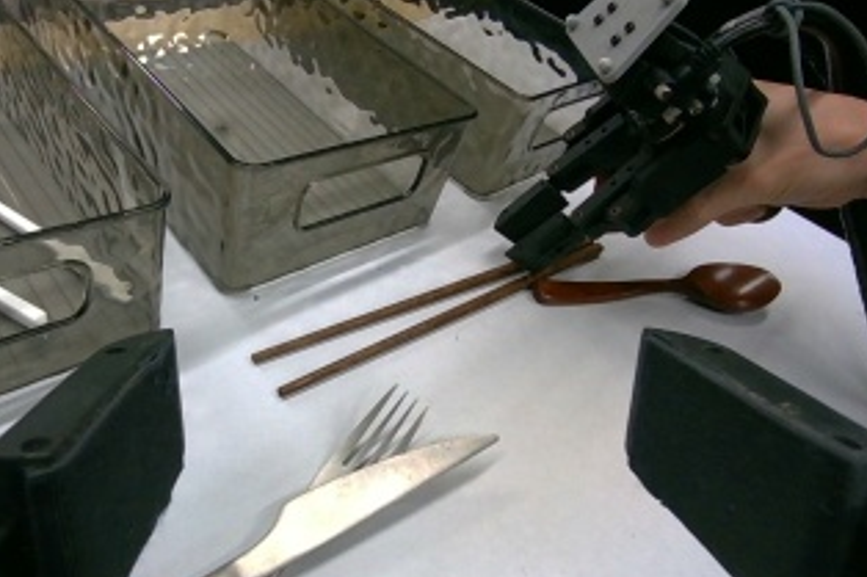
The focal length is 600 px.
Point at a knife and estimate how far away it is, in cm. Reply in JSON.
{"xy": [332, 506], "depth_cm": 22.4}
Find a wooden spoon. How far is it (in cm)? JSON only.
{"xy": [727, 285], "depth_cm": 37.7}
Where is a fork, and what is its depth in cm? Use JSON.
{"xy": [374, 443], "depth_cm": 25.7}
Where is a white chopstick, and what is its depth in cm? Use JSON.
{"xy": [20, 313], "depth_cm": 24.8}
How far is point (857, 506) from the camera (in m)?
0.062
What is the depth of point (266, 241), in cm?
28.0
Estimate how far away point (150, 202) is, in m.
0.212
